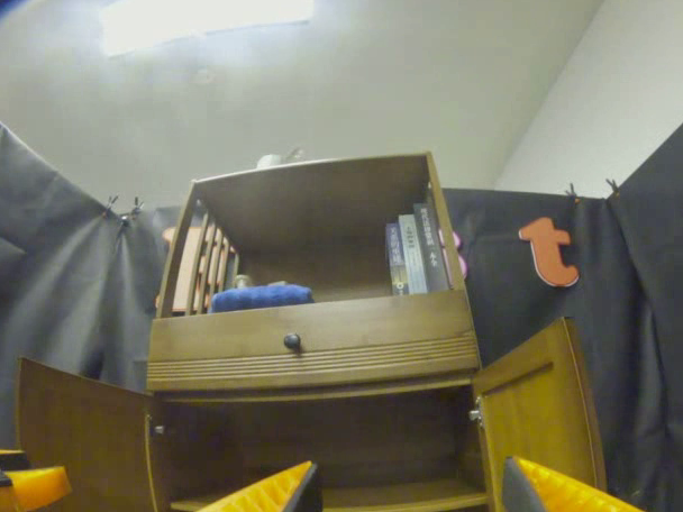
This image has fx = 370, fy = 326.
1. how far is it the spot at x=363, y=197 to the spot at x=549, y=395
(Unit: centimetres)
Just about 77.4 centimetres.
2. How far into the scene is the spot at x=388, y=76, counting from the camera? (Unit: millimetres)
Approximately 2075 millimetres.
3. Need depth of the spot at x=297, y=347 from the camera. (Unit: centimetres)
Around 53.9 centimetres.
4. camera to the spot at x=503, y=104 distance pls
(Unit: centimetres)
Somewhere near 221.2 centimetres.
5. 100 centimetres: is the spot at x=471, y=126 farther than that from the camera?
Yes.
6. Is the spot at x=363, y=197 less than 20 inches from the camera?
No.
